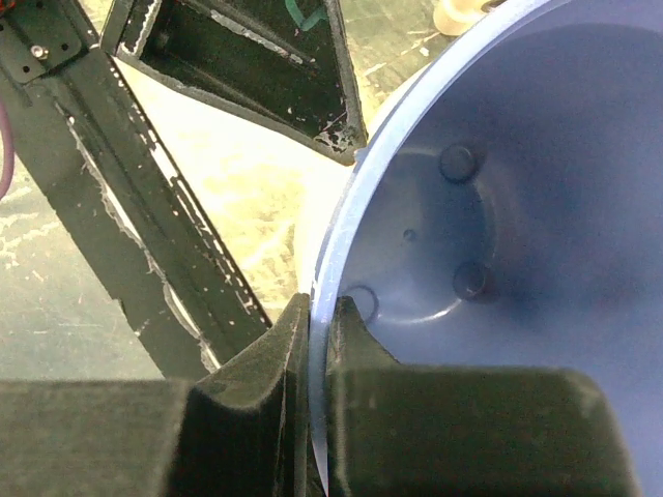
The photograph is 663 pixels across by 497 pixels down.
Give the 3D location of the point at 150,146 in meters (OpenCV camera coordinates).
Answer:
(-0.169, -0.095, 0.422)

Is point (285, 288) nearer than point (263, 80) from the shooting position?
No

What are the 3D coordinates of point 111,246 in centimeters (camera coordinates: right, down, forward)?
(-20.9, -0.2, 43.0)

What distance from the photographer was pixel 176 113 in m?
0.42

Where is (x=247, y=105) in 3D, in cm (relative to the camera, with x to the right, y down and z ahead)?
(-2.7, -4.6, 14.6)

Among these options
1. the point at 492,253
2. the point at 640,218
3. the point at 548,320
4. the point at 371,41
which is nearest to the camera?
the point at 640,218

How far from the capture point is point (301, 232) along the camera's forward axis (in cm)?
42.4

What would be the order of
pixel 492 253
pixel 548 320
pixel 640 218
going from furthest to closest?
pixel 492 253 → pixel 548 320 → pixel 640 218

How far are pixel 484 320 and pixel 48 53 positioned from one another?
1.409 feet

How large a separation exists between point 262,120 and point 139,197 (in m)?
0.32

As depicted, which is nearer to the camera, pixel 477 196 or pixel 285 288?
pixel 477 196

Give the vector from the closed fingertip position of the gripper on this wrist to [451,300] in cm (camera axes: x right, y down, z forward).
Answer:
(7.4, 1.4, 12.1)

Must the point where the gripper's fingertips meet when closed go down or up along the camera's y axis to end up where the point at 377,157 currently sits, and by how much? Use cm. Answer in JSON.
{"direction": "up", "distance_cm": 4.2}

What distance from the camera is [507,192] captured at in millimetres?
263

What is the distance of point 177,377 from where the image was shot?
1.465 feet

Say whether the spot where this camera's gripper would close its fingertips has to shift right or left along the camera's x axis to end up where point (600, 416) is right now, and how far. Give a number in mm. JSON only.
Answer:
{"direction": "right", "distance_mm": 22}

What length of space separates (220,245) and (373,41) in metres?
0.24

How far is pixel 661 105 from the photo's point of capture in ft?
0.61

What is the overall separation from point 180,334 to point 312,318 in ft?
1.19

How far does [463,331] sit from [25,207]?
410mm

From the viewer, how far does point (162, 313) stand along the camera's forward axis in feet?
1.44

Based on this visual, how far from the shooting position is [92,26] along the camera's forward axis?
1.343 feet

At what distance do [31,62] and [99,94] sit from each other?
6.1cm

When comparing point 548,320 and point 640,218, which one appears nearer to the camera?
point 640,218

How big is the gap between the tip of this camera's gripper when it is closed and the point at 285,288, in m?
0.30

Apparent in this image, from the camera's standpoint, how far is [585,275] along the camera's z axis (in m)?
0.25

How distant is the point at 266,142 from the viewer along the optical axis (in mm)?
425
